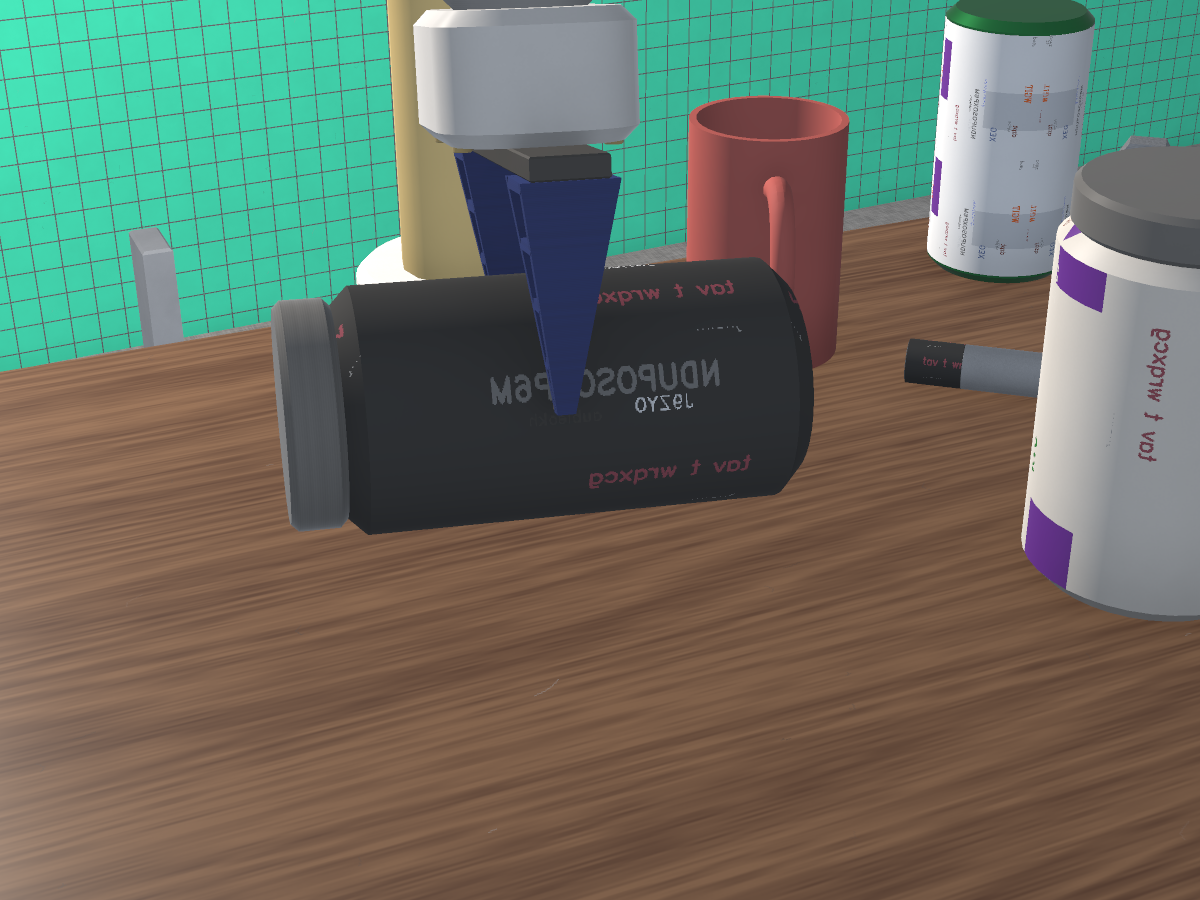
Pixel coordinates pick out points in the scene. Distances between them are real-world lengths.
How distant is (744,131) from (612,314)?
0.318 metres

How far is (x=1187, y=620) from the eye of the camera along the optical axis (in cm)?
57.5

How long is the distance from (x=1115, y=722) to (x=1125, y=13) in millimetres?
3353

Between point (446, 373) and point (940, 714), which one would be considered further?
point (940, 714)

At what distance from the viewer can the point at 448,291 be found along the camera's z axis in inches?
18.41

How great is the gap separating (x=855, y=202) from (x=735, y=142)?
2.835m

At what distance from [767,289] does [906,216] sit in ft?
10.007

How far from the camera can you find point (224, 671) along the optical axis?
0.553m

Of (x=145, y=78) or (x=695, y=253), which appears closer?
(x=695, y=253)

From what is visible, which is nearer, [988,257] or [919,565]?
[919,565]

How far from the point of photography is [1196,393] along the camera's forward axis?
0.533 metres

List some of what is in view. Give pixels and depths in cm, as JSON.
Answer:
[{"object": "can", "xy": [1007, 135], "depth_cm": 80.2}, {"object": "mug", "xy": [773, 197], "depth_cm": 69.0}]

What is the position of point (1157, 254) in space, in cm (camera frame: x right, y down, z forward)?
(16.3, -5.7, 52.3)

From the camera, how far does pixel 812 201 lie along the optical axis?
71.7cm

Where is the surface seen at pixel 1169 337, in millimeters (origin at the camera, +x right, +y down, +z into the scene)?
(168, -33, 528)

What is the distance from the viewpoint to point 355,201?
298.9cm

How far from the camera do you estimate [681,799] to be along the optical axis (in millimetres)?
496

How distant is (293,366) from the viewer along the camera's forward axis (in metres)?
0.448
